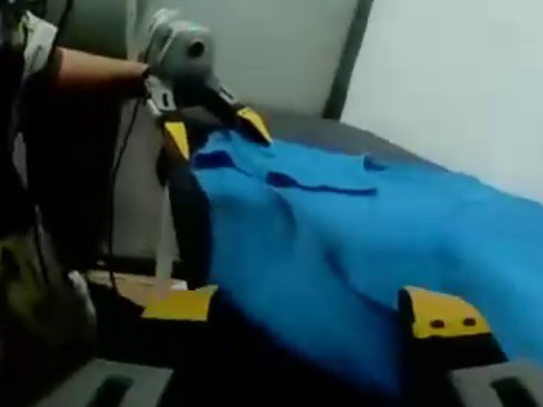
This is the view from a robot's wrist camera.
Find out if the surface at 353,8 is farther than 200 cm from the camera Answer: No
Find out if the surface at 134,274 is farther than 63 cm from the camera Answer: Yes
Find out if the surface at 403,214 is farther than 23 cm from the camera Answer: Yes
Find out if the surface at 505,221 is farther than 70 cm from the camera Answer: No
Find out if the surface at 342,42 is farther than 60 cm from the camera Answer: Yes
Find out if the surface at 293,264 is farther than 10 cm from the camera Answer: Yes
